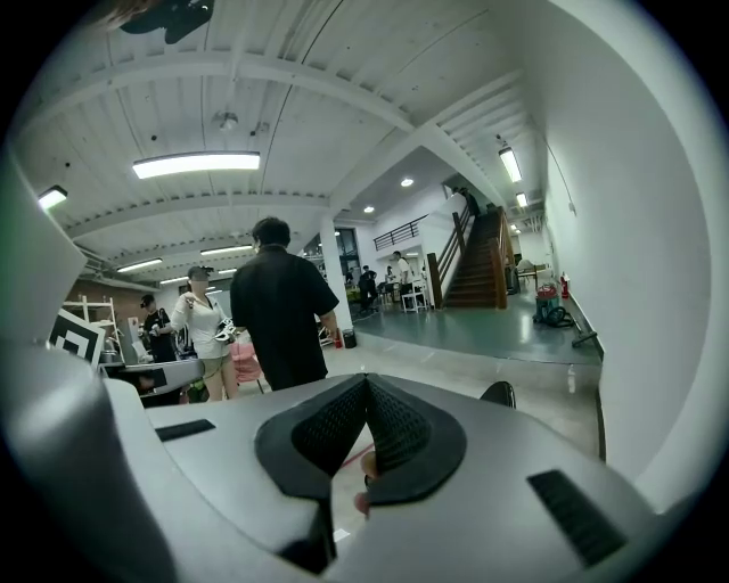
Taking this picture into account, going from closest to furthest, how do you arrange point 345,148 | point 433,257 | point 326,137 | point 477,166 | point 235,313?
point 235,313, point 326,137, point 345,148, point 477,166, point 433,257

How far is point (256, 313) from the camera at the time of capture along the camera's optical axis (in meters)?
0.68

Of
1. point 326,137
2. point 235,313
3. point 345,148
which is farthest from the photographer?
point 345,148

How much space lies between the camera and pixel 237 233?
3.02 m

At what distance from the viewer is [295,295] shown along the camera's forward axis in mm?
726

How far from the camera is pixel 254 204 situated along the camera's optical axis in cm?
219.6

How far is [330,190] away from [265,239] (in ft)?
8.02

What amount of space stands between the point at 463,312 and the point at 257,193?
4126 millimetres

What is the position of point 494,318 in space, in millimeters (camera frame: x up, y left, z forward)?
(-444, -1984, 2324)

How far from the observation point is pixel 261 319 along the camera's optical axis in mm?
679

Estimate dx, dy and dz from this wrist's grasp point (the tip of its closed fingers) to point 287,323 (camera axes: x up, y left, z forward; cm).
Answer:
(-9.5, 34.2, 59.5)

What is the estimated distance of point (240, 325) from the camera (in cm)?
72.3

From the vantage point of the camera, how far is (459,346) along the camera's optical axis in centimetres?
176.0

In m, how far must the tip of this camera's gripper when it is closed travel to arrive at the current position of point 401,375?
2.12

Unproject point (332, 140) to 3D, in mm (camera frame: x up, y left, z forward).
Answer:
(1735, 417, 1610)

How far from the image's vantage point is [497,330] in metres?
1.87

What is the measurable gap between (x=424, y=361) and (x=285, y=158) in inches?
120.92

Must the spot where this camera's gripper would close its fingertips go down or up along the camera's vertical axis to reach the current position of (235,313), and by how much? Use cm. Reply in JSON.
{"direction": "down", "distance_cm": 6.3}

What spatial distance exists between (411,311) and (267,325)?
3693 mm

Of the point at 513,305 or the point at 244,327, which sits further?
the point at 513,305

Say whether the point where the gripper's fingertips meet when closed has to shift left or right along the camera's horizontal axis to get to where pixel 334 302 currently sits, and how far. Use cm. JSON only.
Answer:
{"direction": "left", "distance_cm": 15.5}

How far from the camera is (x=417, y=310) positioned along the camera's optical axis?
3930 millimetres

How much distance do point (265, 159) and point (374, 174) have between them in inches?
55.36

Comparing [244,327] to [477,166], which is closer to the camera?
[244,327]

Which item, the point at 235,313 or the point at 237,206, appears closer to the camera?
the point at 235,313

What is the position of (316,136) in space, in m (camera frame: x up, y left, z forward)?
(1.702, 0.573, 1.487)

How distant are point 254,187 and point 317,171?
968 mm
